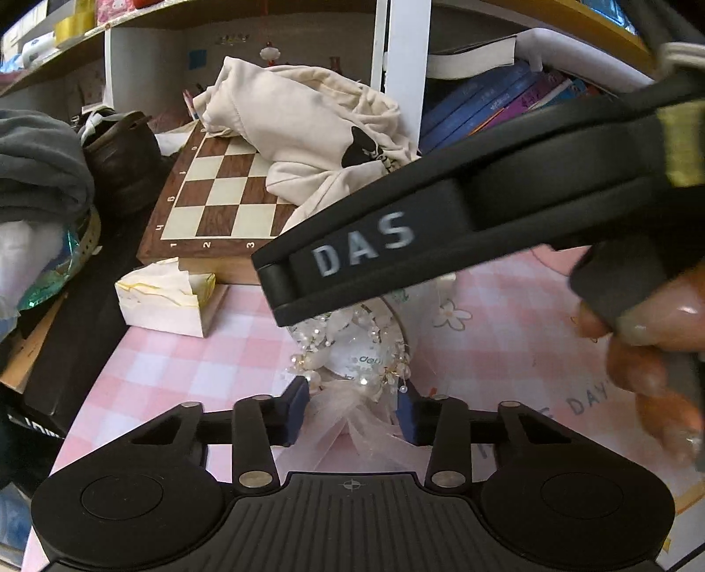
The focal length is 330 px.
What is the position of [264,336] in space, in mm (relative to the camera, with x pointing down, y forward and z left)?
(23, 225, 63)

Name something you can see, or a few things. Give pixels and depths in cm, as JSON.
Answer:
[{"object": "pink checked counter", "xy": [194, 352], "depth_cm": 20.8}]

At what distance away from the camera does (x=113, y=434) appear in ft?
0.49

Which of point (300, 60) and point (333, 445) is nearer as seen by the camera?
point (333, 445)

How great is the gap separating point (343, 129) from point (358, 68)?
38.5cm

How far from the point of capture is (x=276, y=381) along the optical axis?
19.7cm

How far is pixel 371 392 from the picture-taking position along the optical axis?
0.14m

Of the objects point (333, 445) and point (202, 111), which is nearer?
point (333, 445)

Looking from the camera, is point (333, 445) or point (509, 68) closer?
point (333, 445)

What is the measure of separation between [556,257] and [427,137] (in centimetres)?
22.4

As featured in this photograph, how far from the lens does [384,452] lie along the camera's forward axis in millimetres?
152

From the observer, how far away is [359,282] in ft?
0.20

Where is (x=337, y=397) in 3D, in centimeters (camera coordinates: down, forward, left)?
(4.2, 14.6, 0.7)

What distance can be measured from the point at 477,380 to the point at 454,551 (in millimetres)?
179

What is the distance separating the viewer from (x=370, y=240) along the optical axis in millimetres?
57

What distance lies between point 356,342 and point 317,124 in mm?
170

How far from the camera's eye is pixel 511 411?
0.09 metres

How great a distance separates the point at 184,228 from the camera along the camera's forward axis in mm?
235
